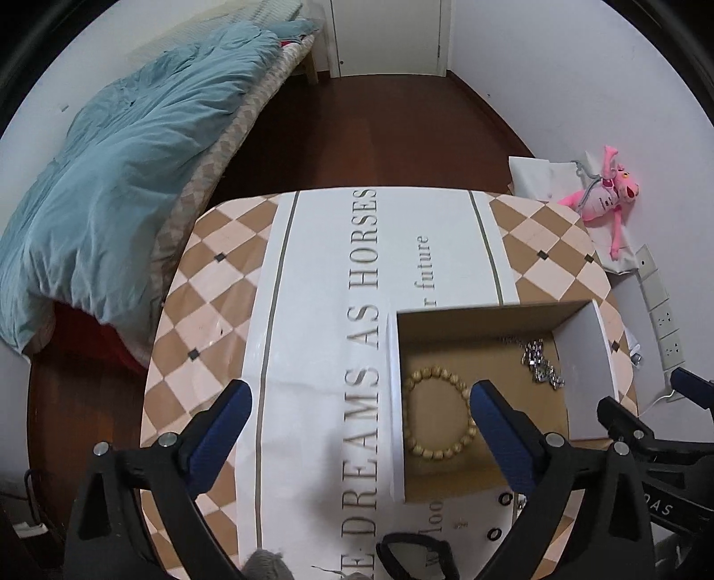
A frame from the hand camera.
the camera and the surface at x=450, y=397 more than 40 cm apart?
No

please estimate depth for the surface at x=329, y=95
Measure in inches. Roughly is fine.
The depth is 57 in.

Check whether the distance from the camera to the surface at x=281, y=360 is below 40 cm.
Yes

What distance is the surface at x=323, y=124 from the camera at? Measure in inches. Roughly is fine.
48 in.

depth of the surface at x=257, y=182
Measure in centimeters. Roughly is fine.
It's roughly 104 cm from the lens.

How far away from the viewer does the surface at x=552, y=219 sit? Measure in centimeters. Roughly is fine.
30 cm.

